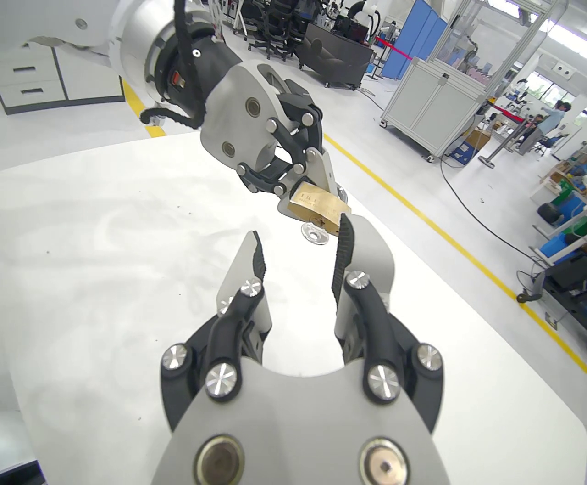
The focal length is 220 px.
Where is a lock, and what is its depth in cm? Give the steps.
Pixel: (317, 205)
Endpoints: (313, 221), (327, 191)
Apparent span = √((327 - 313)² + (221 - 191)²) = 33 px
Actual span ≈ 2.5 cm
Distance = focal length × actual span / apparent span = 220 × 2.5 / 33 = 16.7 cm
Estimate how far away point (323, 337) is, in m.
0.303
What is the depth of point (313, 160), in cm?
15.7
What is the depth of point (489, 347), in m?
0.372
